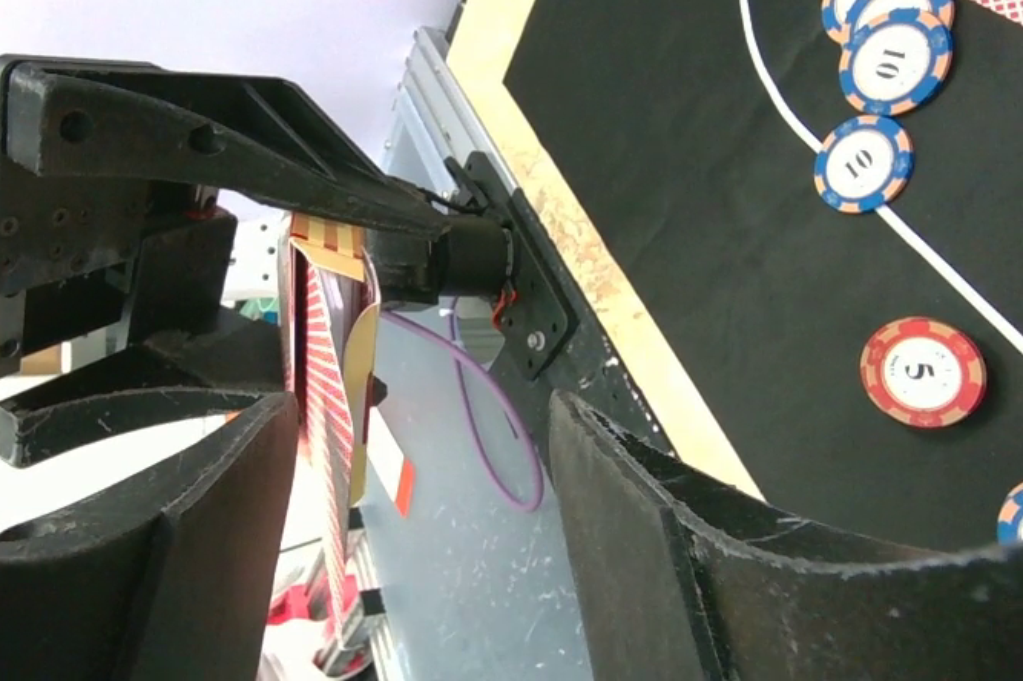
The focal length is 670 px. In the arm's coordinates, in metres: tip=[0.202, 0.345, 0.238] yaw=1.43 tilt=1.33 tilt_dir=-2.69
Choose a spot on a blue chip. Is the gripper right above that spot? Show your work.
Blue chip: pixel (898, 52)
Where the gripper would land: (984, 426)
Gap right in the picture ≈ -0.008 m
Gap up in the picture ≈ 0.144 m
Picture right, in the arm's axes = (cos(yaw), sin(yaw)) = (cos(1.43), sin(1.43)) = (0.140, 0.990)
Picture up, in the arm's axes = (-sin(yaw), cos(yaw)) = (-0.990, 0.140)
Move = gap right × picture right + gap up × picture up = -0.008 × (0.140, 0.990) + 0.144 × (-0.990, 0.140) = (-0.144, 0.012) m
Target = tip + move = (0.202, 0.345) + (-0.144, 0.012) = (0.058, 0.357) m
Length of the move = √((-0.144)² + 0.012²) = 0.144 m
Lined up (within 0.02 m)? 0.144 ≥ 0.02, so no
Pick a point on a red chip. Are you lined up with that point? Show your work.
Red chip: pixel (921, 359)
Where the gripper would land: (984, 426)
Gap right in the picture ≈ -0.012 m
Gap up in the picture ≈ 0.025 m
Picture right, in the arm's axes = (cos(yaw), sin(yaw)) = (cos(1.43), sin(1.43)) = (0.140, 0.990)
Picture up, in the arm's axes = (-sin(yaw), cos(yaw)) = (-0.990, 0.140)
Move = gap right × picture right + gap up × picture up = -0.012 × (0.140, 0.990) + 0.025 × (-0.990, 0.140) = (-0.026, -0.008) m
Target = tip + move = (0.202, 0.345) + (-0.026, -0.008) = (0.176, 0.337) m
Length of the move = √((-0.026)² + (-0.008)²) = 0.027 m
Lined up (within 0.02 m)? 0.027 ≥ 0.02, so no
